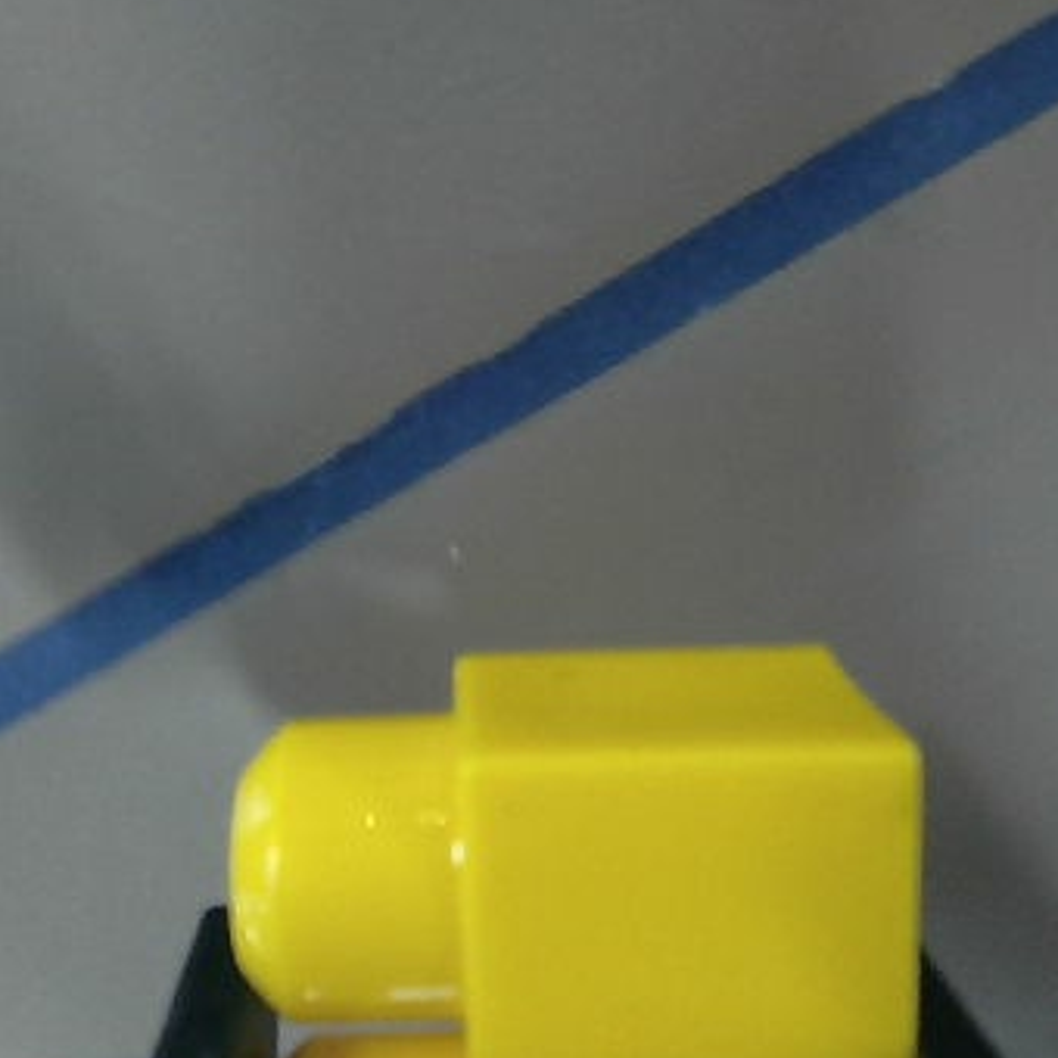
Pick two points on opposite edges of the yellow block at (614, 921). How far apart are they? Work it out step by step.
Actual span ~ 5.9 cm
Endpoints: (228, 921), (919, 921)
Apparent span = 919 - 228 = 691 px
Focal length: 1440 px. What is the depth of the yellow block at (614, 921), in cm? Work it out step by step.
Distance = focal length * actual span / apparent span = 1440 * 5.9 / 691 = 12.3 cm
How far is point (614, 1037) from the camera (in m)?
0.118
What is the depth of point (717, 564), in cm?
19.6
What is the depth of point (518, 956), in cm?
11.8
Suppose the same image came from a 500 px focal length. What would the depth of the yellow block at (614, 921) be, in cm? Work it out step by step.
Distance = focal length * actual span / apparent span = 500 * 5.9 / 691 = 4.3 cm
